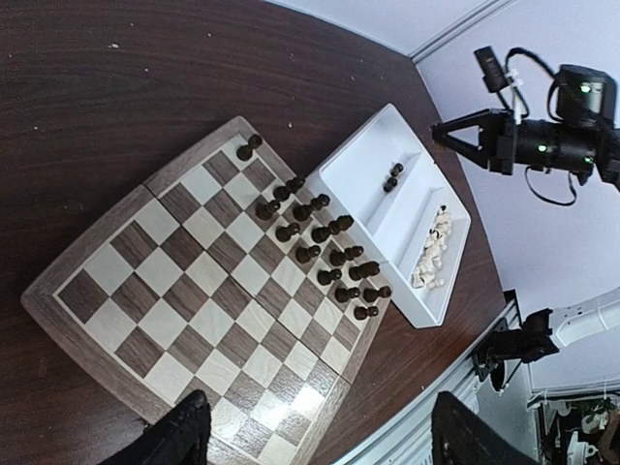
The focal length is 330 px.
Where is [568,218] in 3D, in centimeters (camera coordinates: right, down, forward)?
(58.9, -5.6, 61.9)

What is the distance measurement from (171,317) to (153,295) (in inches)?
0.89

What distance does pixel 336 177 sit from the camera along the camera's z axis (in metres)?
0.437

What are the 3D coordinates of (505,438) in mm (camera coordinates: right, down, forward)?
(416, 440, 560)

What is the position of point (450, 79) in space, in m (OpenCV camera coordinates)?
(0.368, -0.454, 0.788)

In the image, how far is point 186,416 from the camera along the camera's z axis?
0.075 metres

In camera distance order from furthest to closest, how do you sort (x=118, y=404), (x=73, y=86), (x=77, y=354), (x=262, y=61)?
(x=262, y=61)
(x=73, y=86)
(x=118, y=404)
(x=77, y=354)

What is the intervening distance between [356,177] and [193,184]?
0.821ft

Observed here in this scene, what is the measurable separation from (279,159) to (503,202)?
64.4 cm

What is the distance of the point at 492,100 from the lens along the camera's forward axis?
713 millimetres

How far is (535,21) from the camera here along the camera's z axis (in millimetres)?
568

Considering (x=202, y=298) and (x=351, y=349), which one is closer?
(x=202, y=298)

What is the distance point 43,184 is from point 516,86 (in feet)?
1.573

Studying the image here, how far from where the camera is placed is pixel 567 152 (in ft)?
0.940

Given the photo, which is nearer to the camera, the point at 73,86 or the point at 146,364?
the point at 146,364

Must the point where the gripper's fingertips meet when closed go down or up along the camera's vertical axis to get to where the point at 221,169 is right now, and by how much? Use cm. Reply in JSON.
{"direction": "up", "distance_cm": 12.5}

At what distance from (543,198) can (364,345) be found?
621 mm

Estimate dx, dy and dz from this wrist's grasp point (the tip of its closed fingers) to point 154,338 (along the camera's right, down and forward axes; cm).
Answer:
(-13.0, 2.2, 13.3)

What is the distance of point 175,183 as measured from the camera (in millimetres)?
271

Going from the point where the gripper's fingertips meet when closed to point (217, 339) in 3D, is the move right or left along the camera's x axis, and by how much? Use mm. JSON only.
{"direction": "left", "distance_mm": 87}

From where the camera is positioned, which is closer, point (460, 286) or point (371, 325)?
point (371, 325)

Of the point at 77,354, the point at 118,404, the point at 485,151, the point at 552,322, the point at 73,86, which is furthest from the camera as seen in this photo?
the point at 552,322

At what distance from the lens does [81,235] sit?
8.22 inches

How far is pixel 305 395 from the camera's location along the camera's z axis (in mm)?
292

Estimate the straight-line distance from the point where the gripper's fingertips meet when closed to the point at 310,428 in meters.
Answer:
0.230

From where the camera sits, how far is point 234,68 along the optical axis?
1.265 ft

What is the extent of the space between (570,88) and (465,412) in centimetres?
35.4
